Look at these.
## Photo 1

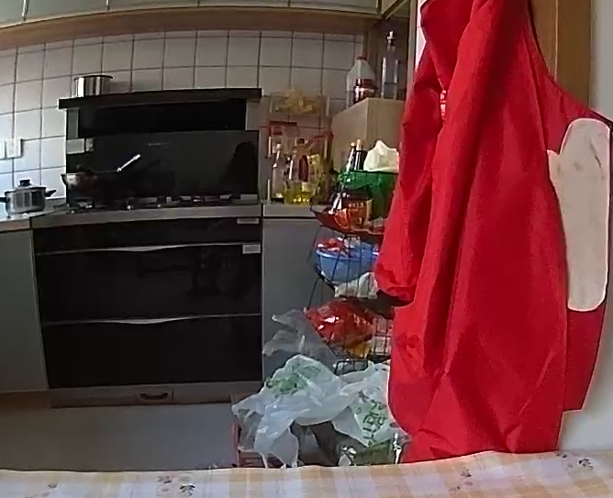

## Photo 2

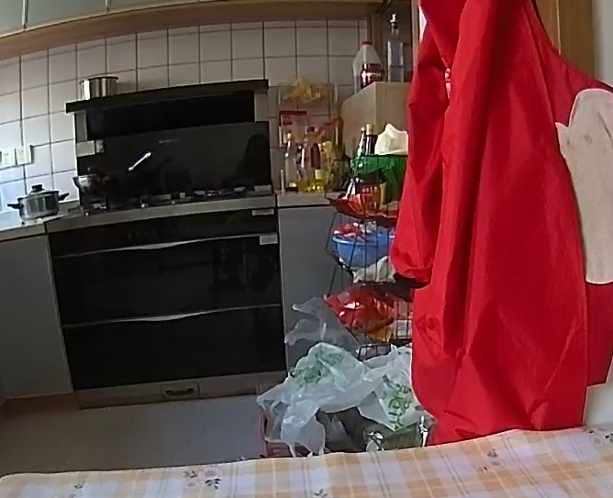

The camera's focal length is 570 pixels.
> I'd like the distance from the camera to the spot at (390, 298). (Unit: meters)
1.66 m
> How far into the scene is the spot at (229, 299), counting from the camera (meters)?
2.16 m
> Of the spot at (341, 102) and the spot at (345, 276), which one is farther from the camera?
the spot at (341, 102)
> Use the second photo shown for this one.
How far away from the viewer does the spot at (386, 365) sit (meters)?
1.45 m
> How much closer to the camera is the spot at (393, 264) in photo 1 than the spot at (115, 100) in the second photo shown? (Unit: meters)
1.44 m
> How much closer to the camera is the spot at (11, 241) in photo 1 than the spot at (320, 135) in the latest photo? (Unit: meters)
0.39 m
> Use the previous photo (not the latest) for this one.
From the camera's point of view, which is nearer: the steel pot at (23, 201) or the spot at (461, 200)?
the spot at (461, 200)
